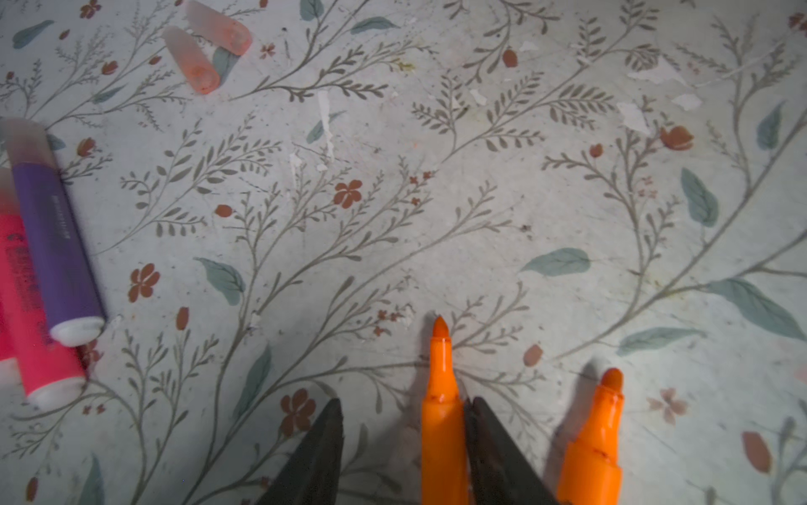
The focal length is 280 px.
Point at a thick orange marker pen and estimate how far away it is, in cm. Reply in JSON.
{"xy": [444, 460], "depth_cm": 8.9}
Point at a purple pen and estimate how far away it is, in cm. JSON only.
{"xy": [74, 311], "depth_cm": 12.0}
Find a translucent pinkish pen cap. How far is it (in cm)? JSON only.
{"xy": [220, 28], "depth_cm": 16.8}
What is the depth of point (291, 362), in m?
0.116
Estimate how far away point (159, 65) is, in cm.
17.0
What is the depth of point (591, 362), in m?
0.103
